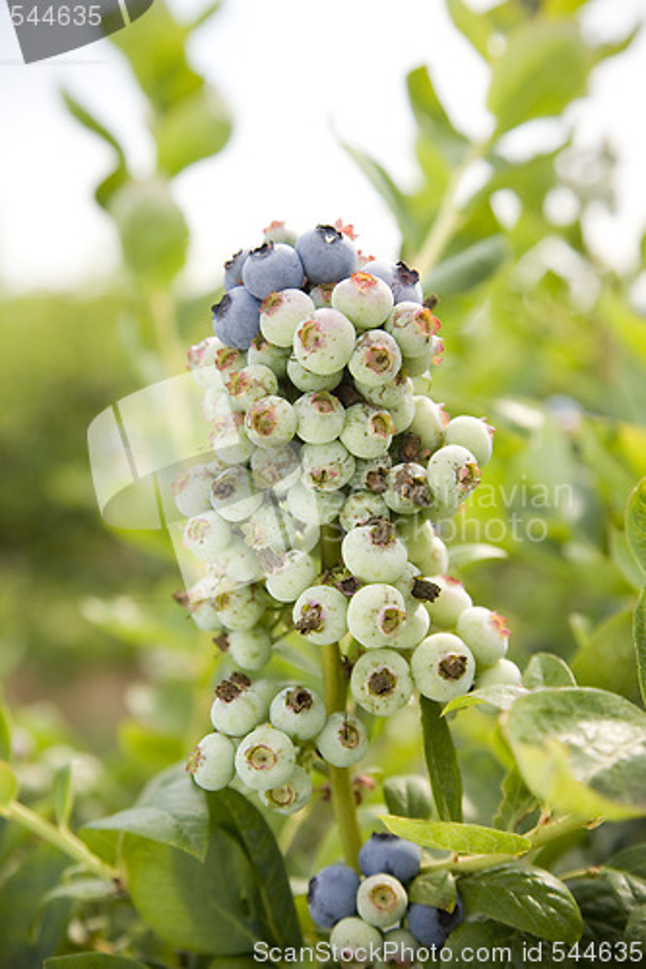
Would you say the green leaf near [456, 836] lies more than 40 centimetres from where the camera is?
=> no
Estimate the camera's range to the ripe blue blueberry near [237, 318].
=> around 23.7 centimetres
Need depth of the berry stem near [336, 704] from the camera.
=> around 24.9 centimetres
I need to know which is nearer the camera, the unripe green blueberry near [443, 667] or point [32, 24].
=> the unripe green blueberry near [443, 667]
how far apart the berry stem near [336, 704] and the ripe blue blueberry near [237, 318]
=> around 7.4 centimetres
